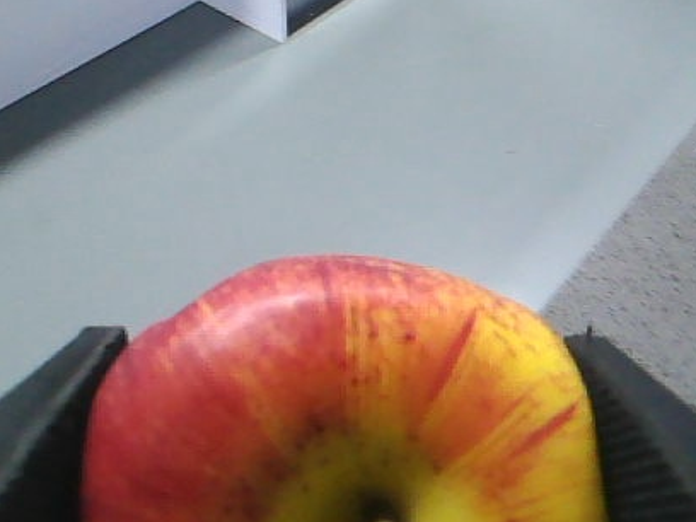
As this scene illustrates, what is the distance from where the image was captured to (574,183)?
1820 mm

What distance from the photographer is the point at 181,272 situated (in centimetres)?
163.2

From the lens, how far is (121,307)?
1575 mm

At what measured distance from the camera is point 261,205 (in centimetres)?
175.7

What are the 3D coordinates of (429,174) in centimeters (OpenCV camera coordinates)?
(17.6, -18.8, 183.0)

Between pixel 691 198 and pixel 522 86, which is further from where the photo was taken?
pixel 522 86

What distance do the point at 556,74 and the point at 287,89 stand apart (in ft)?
2.222

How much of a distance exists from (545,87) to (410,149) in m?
0.419

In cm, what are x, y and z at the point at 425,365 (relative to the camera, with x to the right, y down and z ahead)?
(0.9, 1.2, 9.6)

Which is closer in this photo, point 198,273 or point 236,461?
point 236,461

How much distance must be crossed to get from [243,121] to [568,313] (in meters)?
1.465

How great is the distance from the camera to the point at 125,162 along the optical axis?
183.4cm

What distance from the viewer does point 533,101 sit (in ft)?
6.588

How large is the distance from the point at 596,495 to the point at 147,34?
7.285ft

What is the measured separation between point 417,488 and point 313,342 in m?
0.022

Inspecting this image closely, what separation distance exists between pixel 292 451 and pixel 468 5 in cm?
233.6

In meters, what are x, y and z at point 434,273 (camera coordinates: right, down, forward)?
(0.011, 0.002, 0.106)

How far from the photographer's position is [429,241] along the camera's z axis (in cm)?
169.9

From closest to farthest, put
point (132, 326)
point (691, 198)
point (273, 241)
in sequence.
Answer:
point (691, 198) → point (132, 326) → point (273, 241)

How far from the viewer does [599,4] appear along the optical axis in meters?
2.301

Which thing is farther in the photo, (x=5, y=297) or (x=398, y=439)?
(x=5, y=297)

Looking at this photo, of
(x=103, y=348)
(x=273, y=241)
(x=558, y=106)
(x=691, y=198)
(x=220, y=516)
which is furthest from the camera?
(x=558, y=106)

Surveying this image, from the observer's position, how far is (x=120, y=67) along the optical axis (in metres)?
2.061
